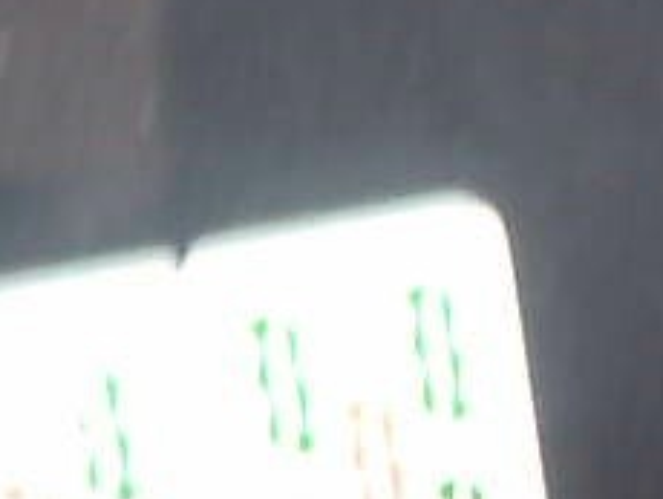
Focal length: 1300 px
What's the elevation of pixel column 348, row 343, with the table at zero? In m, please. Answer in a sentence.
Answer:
Measured up from the table, pixel column 348, row 343 is at 0.021 meters.
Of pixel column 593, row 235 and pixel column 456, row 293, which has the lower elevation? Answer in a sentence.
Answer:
Of pixel column 593, row 235 and pixel column 456, row 293, pixel column 593, row 235 is lower.
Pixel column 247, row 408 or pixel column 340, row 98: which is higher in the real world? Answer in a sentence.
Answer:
Of pixel column 247, row 408 and pixel column 340, row 98, pixel column 247, row 408 is higher.
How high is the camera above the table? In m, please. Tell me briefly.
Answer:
The lens's height over the table is 0.150 meters.
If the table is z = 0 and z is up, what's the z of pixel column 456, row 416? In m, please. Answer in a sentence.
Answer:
Relative to the table, the height of pixel column 456, row 416 is 0.022 meters.
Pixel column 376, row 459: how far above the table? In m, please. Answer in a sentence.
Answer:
Relative to the table, the height of pixel column 376, row 459 is 0.022 meters.
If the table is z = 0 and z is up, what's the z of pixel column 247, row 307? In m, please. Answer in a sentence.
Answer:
Measured up from the table, pixel column 247, row 307 is at 0.021 meters.
